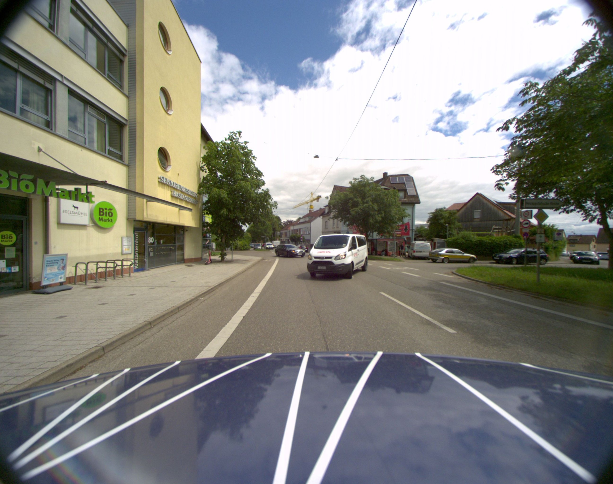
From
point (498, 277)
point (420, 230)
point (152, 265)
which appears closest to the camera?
point (498, 277)

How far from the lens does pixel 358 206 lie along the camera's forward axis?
75.1 ft

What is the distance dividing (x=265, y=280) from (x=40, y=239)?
745 cm

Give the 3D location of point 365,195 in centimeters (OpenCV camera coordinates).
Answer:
(640, -539, 2366)

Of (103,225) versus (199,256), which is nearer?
(103,225)

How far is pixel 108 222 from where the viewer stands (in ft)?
30.0

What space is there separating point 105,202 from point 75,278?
328 cm

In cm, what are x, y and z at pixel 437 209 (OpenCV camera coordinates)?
(1604, -437, 2657)

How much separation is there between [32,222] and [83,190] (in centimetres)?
177

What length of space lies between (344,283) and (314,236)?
47255mm

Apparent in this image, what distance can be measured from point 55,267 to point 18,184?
2.81 meters

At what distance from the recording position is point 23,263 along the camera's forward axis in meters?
6.48

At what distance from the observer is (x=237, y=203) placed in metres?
16.1

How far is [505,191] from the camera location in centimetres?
876

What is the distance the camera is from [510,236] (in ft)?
89.4

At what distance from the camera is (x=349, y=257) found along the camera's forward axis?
9.49 m

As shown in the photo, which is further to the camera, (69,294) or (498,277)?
(498,277)

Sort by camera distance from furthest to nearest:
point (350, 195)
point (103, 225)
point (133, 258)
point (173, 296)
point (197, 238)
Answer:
point (350, 195) → point (197, 238) → point (133, 258) → point (103, 225) → point (173, 296)

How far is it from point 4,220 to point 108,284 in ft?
11.2

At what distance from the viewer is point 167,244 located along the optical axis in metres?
15.8

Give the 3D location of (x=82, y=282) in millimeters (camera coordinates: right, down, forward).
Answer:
(-8550, 1455, 8174)

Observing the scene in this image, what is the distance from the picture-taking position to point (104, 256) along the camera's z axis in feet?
29.9

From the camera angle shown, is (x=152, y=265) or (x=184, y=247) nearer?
(x=152, y=265)
